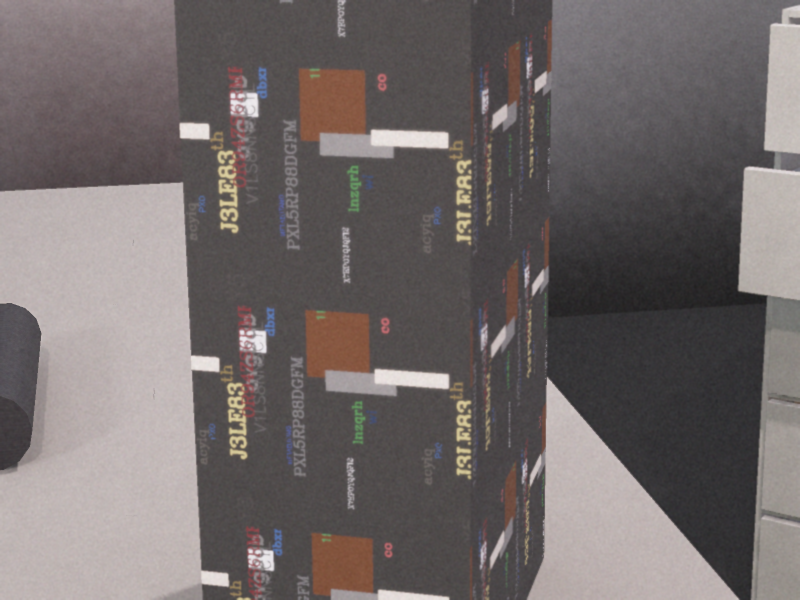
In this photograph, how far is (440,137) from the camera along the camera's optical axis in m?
0.34

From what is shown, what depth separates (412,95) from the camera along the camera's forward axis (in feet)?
1.12

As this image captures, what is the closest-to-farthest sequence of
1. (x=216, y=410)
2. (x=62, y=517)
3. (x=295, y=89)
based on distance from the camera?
(x=295, y=89) < (x=216, y=410) < (x=62, y=517)

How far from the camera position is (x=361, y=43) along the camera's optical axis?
0.34 m

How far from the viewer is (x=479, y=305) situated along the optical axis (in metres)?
0.36

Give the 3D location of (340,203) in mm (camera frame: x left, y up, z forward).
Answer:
(13, 21, 352)

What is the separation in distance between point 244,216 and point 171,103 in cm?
290.7

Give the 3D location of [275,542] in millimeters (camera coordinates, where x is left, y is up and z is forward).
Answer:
(29, -56, 378)

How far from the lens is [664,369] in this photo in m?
3.14

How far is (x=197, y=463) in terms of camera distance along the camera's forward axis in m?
0.38

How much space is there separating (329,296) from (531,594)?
13.4 cm

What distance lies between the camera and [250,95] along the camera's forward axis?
350mm

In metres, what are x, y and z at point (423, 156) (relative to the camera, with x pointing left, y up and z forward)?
(-0.005, 0.030, 0.344)

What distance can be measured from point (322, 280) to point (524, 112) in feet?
0.25

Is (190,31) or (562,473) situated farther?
(562,473)

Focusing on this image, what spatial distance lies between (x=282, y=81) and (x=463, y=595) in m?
0.12

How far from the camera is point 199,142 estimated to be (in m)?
0.36

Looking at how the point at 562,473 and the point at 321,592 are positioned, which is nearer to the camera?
the point at 321,592

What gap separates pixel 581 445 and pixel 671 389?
8.242 feet

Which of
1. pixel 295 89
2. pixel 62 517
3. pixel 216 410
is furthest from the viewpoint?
pixel 62 517

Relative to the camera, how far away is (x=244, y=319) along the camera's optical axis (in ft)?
1.20

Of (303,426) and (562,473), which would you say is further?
(562,473)
